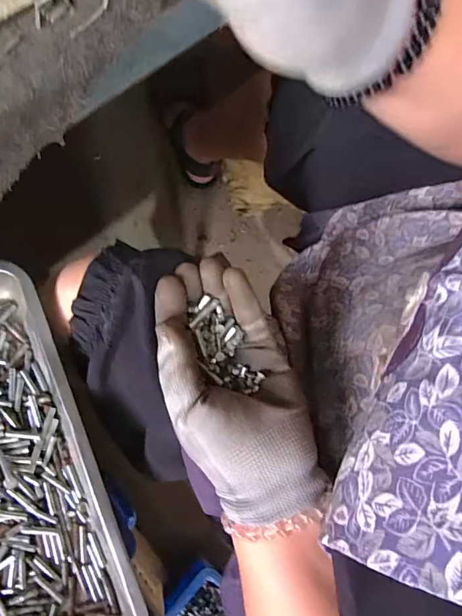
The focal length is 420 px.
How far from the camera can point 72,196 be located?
81.6cm

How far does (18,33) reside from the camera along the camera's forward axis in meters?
0.259

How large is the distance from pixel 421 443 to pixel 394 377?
4.3 centimetres

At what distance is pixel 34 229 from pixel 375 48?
28.40 inches

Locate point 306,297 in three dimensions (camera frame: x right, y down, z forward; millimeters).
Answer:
(67, -7, 444)

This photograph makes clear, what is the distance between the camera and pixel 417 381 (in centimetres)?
20.9

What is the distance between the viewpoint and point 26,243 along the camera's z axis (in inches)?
30.84

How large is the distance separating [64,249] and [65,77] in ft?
2.037

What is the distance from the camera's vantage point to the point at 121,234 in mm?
851

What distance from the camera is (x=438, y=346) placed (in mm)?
211

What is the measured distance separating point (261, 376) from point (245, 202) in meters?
0.670

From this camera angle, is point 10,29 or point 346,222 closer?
point 10,29

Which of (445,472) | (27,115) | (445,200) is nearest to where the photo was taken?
(445,472)

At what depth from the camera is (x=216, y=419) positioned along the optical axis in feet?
0.811

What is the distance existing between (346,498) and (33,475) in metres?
0.258

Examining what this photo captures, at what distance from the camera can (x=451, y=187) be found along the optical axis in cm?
42.9

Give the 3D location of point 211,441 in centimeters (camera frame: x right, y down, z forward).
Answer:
(-1.4, 8.0, 24.6)

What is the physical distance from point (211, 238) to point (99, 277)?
0.555 meters

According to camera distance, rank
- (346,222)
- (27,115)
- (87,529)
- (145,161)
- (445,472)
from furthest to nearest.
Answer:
(145,161)
(346,222)
(87,529)
(27,115)
(445,472)

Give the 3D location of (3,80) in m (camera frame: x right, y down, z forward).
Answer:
(-0.138, -0.134, 0.247)

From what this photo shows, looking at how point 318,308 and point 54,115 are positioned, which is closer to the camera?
point 54,115

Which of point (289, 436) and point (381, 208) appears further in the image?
point (381, 208)

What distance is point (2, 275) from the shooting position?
0.355 meters
